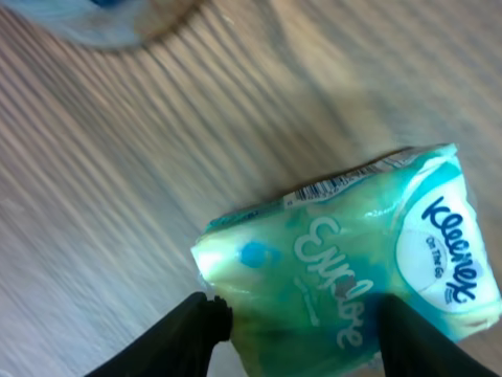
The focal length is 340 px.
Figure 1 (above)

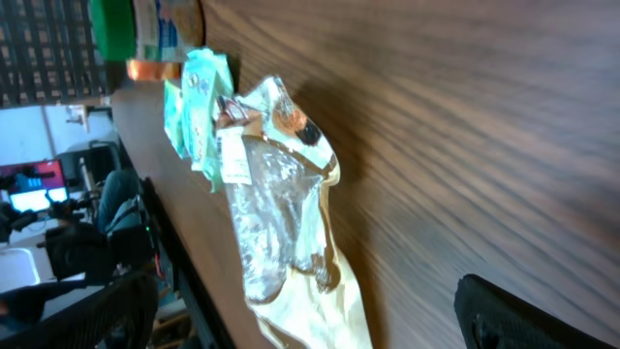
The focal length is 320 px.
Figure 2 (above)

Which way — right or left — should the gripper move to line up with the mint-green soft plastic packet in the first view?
right
